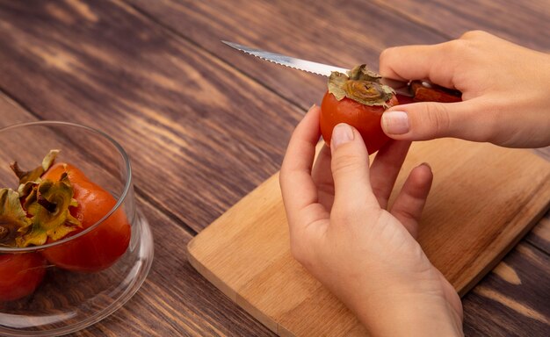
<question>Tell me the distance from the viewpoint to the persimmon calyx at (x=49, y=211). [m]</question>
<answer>0.580 m.</answer>
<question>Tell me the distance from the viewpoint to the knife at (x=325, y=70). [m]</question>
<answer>0.645 m.</answer>
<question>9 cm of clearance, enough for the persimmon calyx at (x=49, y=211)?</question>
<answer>Yes.</answer>
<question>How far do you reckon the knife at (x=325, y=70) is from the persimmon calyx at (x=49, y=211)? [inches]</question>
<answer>7.1 in.</answer>
